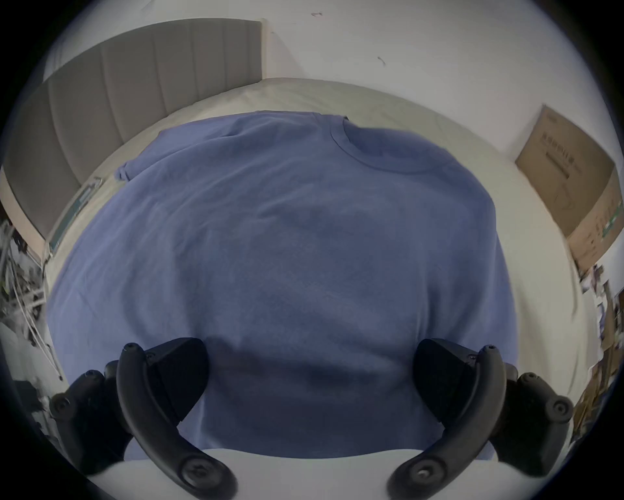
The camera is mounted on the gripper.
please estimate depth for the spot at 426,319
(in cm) About 9.2 centimeters
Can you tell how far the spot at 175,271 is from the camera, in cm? About 9.5 centimeters
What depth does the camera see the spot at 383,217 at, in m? About 0.121 meters
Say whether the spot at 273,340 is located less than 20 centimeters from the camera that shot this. Yes
